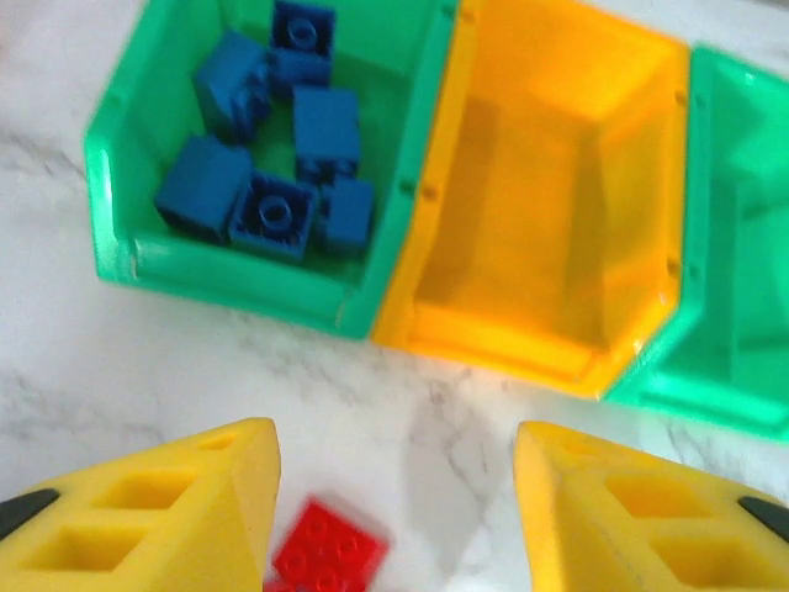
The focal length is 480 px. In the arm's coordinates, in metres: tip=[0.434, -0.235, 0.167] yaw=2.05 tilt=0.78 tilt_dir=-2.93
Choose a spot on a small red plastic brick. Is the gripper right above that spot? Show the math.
Small red plastic brick: at (327, 555)
Going straight down, the gripper lands at: (321, 421)
Offset right in the picture ≈ 0.003 m
Offset up in the picture ≈ -0.057 m
Picture right, in the arm's axes = (cos(yaw), sin(yaw)) = (cos(2.05), sin(2.05)) = (-0.461, 0.887)
Picture up, in the arm's axes = (-sin(yaw), cos(yaw)) = (-0.887, -0.461)
Move = offset right · picture right + offset up · picture up = 0.003 · (-0.461, 0.887) + (-0.057) · (-0.887, -0.461) = (0.049, 0.029) m
Goal = tip + move = (0.434, -0.235) + (0.049, 0.029) = (0.483, -0.206) m
Length of the move = √(0.049² + 0.029²) = 0.057 m
Lined up (within 0.02 m)? 0.057 ≥ 0.02, so no
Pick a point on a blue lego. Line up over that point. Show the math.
Blue lego: at (201, 188)
Going straight down, the gripper lands at: (321, 421)
Offset right in the picture ≈ -0.061 m
Offset up in the picture ≈ 0.102 m
Picture right, in the arm's axes = (cos(yaw), sin(yaw)) = (cos(2.05), sin(2.05)) = (-0.461, 0.887)
Picture up, in the arm's axes = (-sin(yaw), cos(yaw)) = (-0.887, -0.461)
Move = offset right · picture right + offset up · picture up = -0.061 · (-0.461, 0.887) + 0.102 · (-0.887, -0.461) = (-0.062, -0.101) m
Goal = tip + move = (0.434, -0.235) + (-0.062, -0.101) = (0.372, -0.336) m
Length of the move = √((-0.062)² + (-0.101)²) = 0.119 m
Already lined up (within 0.02 m)? 0.119 ≥ 0.02, so no
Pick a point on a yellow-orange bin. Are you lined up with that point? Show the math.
Yellow-orange bin: at (538, 271)
Going straight down, the gripper lands at: (321, 421)
Offset right in the picture ≈ 0.121 m
Offset up in the picture ≈ 0.084 m
Picture right, in the arm's axes = (cos(yaw), sin(yaw)) = (cos(2.05), sin(2.05)) = (-0.461, 0.887)
Picture up, in the arm's axes = (-sin(yaw), cos(yaw)) = (-0.887, -0.461)
Move = offset right · picture right + offset up · picture up = 0.121 · (-0.461, 0.887) + 0.084 · (-0.887, -0.461) = (-0.130, 0.069) m
Goal = tip + move = (0.434, -0.235) + (-0.130, 0.069) = (0.304, -0.166) m
Length of the move = √((-0.130)² + 0.069²) = 0.147 m
Lined up (within 0.02 m)? 0.147 ≥ 0.02, so no
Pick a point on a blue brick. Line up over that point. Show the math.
Blue brick: at (275, 215)
Going straight down, the gripper lands at: (321, 421)
Offset right in the picture ≈ -0.028 m
Offset up in the picture ≈ 0.091 m
Picture right, in the arm's axes = (cos(yaw), sin(yaw)) = (cos(2.05), sin(2.05)) = (-0.461, 0.887)
Picture up, in the arm's axes = (-sin(yaw), cos(yaw)) = (-0.887, -0.461)
Move = offset right · picture right + offset up · picture up = -0.028 · (-0.461, 0.887) + 0.091 · (-0.887, -0.461) = (-0.068, -0.067) m
Goal = tip + move = (0.434, -0.235) + (-0.068, -0.067) = (0.366, -0.302) m
Length of the move = √((-0.068)² + (-0.067)²) = 0.095 m
Already lined up (within 0.02 m)? 0.095 ≥ 0.02, so no
